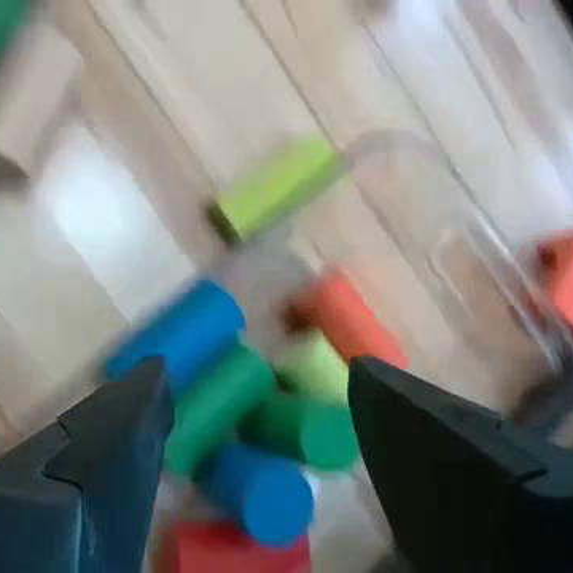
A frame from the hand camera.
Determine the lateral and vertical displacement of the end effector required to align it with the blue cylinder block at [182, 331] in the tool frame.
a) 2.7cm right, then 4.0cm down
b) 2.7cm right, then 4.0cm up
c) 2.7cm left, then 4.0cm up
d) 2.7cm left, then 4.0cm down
d
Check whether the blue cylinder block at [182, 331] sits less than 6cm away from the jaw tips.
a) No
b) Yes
a
